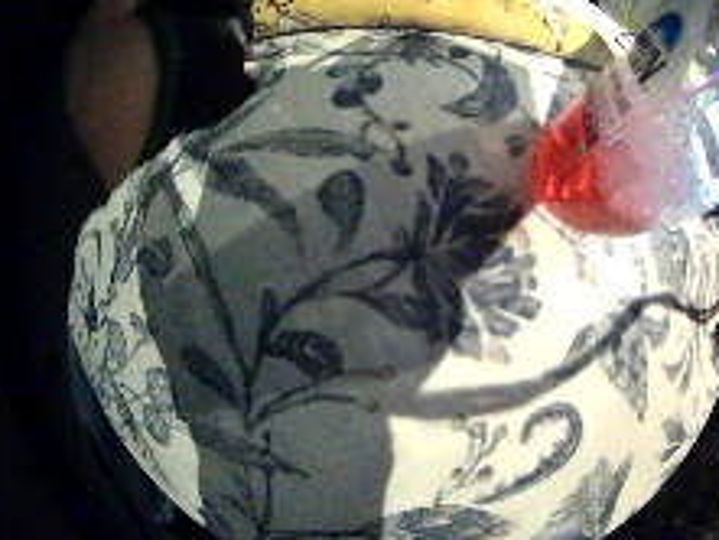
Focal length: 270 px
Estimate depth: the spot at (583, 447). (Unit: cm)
8.4 cm
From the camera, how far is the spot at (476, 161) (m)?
0.113 m
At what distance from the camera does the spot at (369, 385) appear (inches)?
3.8 in
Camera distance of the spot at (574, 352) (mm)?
95 mm
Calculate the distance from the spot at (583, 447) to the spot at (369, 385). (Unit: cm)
11.8 cm
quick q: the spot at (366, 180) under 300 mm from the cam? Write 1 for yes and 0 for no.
1
